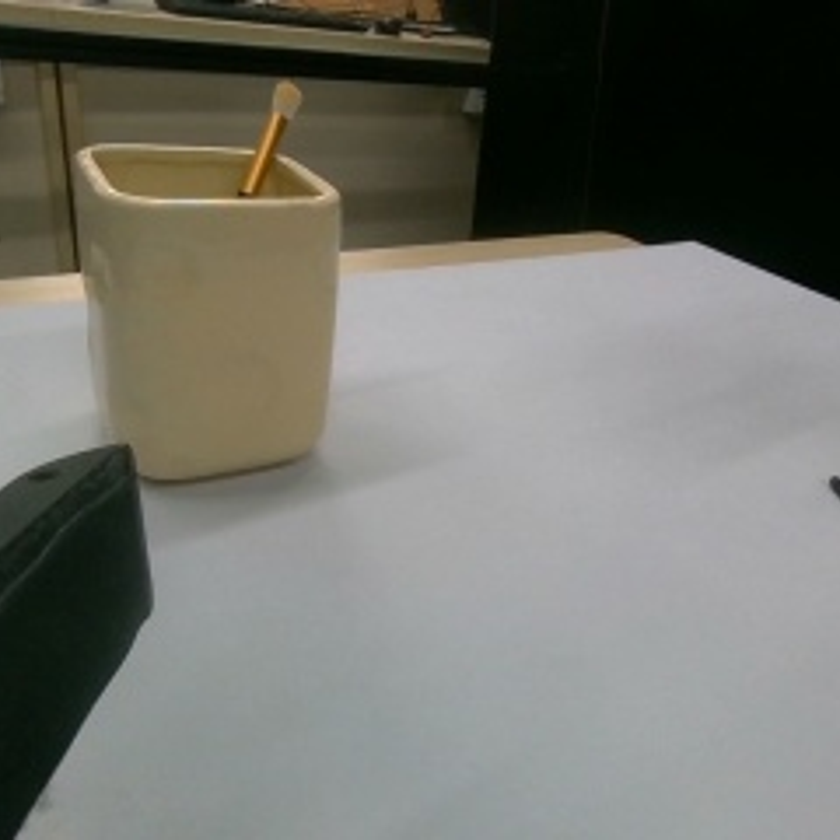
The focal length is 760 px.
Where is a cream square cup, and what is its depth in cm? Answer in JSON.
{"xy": [208, 264], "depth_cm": 24.8}
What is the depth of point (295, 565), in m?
0.263
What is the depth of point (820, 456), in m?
0.382
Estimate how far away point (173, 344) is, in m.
0.256
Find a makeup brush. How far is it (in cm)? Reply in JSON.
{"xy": [288, 96], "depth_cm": 30.9}
